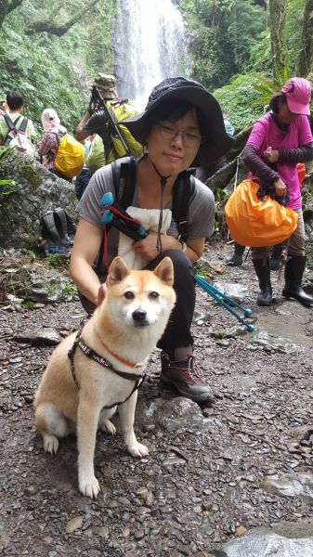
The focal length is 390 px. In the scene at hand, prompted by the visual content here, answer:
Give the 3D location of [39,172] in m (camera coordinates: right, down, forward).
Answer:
(-1.66, -1.51, 5.49)

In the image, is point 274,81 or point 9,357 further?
point 274,81

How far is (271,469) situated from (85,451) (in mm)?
986

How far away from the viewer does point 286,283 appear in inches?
180

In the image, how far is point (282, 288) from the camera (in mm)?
5102

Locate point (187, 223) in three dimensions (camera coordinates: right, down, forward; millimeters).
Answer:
(194, -349, 2449)

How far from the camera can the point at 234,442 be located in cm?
222

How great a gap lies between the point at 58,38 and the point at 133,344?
2163 centimetres

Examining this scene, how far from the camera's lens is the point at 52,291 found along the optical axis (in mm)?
4250

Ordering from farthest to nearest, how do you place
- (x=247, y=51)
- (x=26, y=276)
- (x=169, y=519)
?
(x=247, y=51) > (x=26, y=276) > (x=169, y=519)

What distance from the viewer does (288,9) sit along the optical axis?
12875 mm

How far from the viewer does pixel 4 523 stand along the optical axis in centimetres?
165

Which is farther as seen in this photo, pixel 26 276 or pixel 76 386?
pixel 26 276

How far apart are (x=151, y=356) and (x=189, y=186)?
1450 millimetres

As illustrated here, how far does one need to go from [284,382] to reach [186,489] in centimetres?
140

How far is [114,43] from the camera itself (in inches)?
833

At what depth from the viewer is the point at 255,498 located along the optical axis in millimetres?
1833

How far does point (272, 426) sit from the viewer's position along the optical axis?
2.42 metres

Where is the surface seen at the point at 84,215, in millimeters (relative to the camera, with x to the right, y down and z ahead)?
(-420, -363, 2246)

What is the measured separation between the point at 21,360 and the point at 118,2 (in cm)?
2453

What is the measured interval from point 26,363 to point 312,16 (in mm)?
8697

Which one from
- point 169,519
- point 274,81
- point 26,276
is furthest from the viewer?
point 274,81
